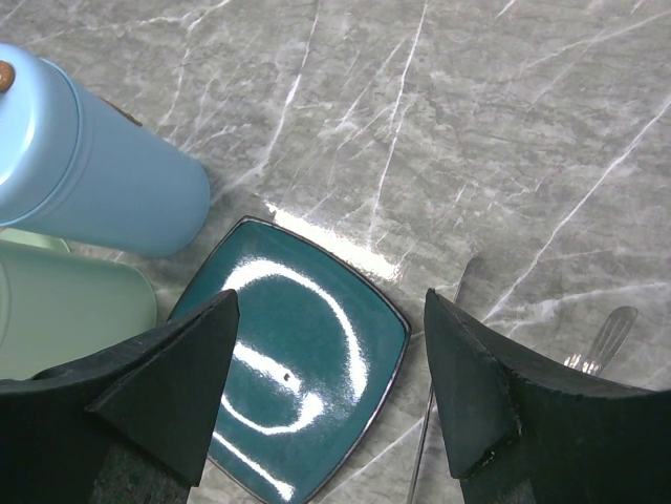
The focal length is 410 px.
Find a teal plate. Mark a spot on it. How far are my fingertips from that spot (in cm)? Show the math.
Where the fingertips would meet: at (328, 301), depth ≈ 14.9 cm
Teal plate: at (322, 343), depth ≈ 31.6 cm
Ahead = object depth − fingertip depth = 31.6 − 14.9 = 16.7 cm
Right of the fingertips ≈ -1.1 cm
Down from the fingertips ≈ 5.4 cm
Total distance = √(ahead² + right² + down²) = √(16.7² + (-1.1)² + 5.4²) = 17.6 cm
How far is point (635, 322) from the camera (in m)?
0.285
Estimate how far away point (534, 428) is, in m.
0.062
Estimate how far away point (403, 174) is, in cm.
34.3
